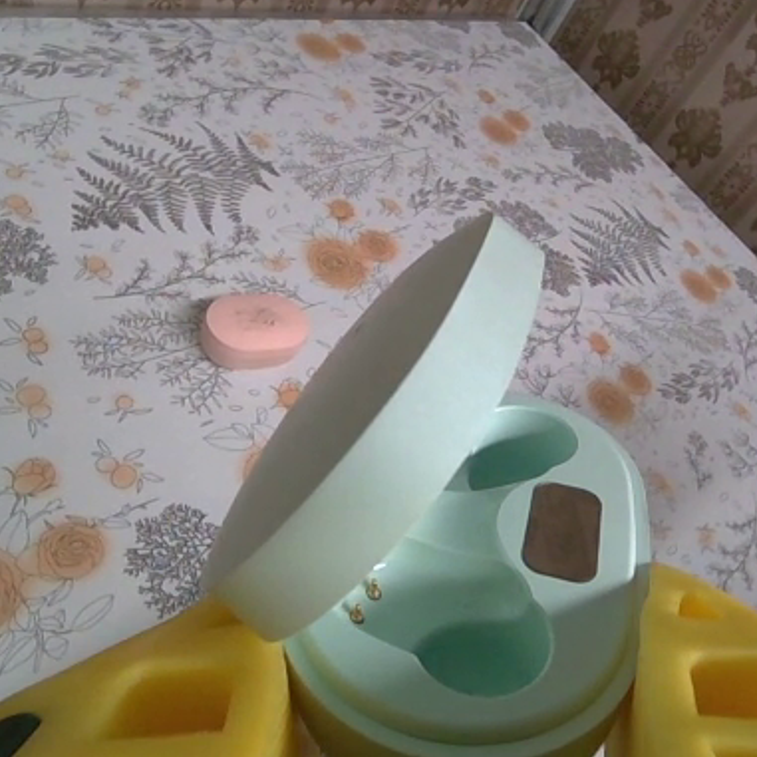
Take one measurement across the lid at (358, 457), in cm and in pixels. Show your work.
Real span ≈ 4.9 cm
Edge pixels: (239, 615), (524, 241)
Span in the image = sqrt((524 - 239)^2 + (615 - 241)^2) = 470 px
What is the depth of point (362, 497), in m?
0.063
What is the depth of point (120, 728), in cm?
6.5
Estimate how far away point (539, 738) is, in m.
0.070
